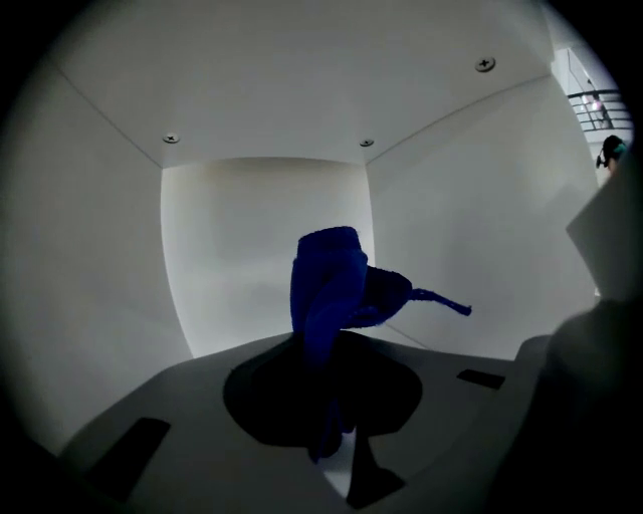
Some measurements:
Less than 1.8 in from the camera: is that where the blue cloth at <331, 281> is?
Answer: no
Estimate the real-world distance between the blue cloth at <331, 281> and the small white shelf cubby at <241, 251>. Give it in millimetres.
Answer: Around 111 mm, point to point.
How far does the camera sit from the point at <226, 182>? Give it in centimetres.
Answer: About 13.9 cm.
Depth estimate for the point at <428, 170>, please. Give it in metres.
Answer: That's 0.114 m.
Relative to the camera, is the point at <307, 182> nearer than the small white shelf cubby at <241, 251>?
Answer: no
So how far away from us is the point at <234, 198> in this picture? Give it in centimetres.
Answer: Maybe 14.5 cm.
